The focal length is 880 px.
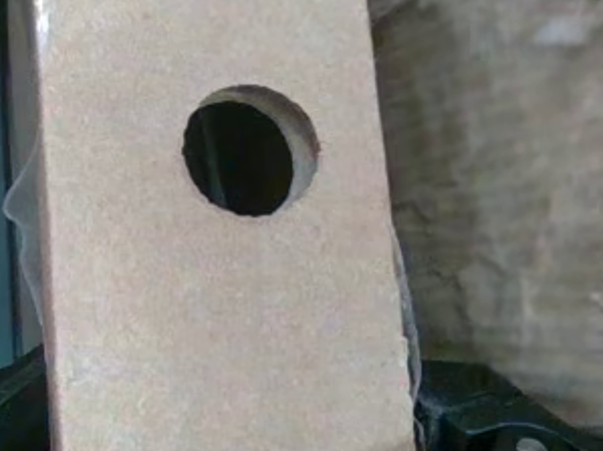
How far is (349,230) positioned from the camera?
5.04 inches

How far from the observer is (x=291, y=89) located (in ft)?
0.42

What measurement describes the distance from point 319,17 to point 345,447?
0.06 metres

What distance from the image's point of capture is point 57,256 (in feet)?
0.37

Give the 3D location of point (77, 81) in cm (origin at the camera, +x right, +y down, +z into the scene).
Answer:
(-3.1, -2.0, 11.8)

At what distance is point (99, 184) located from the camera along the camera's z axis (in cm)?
11.7

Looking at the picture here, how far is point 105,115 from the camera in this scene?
119 millimetres

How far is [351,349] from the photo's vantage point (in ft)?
0.41

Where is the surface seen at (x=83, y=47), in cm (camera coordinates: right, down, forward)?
(-3.0, -2.4, 11.9)

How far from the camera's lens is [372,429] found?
125 millimetres

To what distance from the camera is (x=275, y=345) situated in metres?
0.12

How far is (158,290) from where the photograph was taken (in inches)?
4.63

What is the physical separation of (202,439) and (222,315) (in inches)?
0.68

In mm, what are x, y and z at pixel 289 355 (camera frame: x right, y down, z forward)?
(-2, 18, 122)
